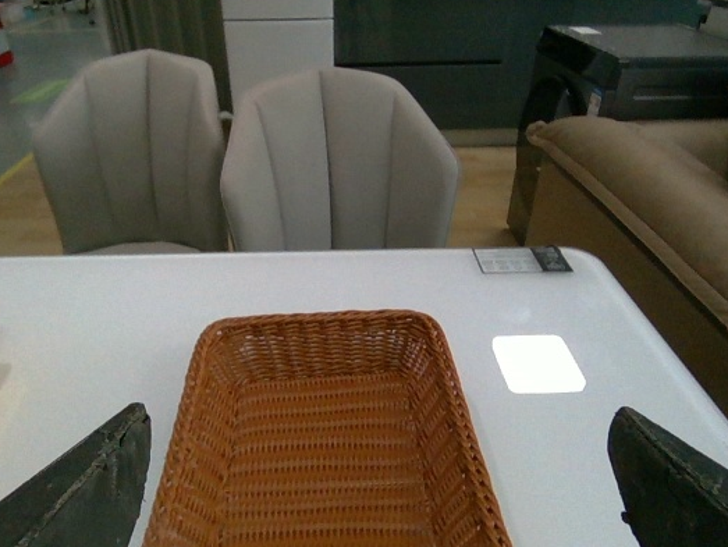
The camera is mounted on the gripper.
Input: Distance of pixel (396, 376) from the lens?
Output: Approximately 56.9 centimeters.
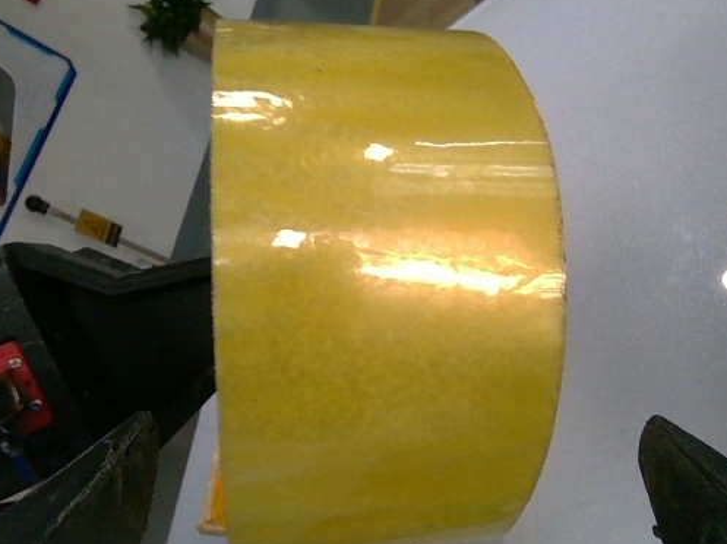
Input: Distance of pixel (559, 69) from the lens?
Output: Approximately 53.1 centimeters.
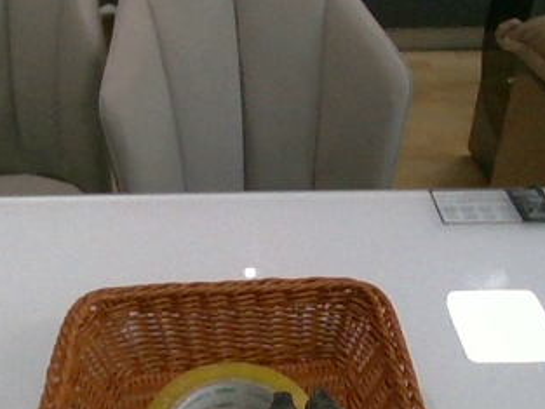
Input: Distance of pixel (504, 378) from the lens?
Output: Approximately 55.2 centimeters.
